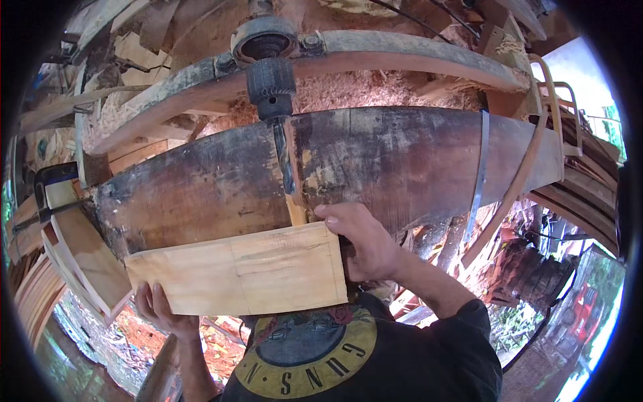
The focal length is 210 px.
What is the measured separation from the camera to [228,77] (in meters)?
0.258

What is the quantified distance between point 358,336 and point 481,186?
39.4 centimetres

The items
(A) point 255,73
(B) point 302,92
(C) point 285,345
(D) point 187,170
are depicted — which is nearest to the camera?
(A) point 255,73

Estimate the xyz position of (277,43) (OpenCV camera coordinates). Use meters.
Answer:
(-0.053, -0.223, 0.201)

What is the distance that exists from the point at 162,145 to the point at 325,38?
1.001 meters

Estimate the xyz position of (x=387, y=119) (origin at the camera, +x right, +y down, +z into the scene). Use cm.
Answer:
(11.5, -15.0, 30.0)

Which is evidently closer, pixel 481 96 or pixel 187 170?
pixel 187 170

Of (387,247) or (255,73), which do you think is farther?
(387,247)

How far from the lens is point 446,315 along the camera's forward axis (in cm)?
29.9

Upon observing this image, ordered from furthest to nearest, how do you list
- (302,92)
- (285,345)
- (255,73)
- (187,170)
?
(302,92) > (187,170) > (285,345) > (255,73)

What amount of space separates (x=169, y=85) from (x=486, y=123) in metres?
0.635

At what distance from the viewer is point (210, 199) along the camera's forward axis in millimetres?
299

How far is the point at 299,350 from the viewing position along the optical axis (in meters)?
0.228

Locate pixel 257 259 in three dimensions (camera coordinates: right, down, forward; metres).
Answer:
(-0.079, 0.062, 0.259)

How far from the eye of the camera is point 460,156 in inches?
12.83

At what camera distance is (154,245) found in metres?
0.304

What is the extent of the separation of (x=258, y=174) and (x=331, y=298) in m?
0.209

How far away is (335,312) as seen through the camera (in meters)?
0.303

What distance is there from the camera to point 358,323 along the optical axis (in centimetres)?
26.7

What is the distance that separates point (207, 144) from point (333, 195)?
21.7 centimetres

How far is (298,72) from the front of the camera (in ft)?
0.977

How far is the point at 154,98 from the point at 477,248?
2.452 feet

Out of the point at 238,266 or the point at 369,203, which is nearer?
the point at 238,266
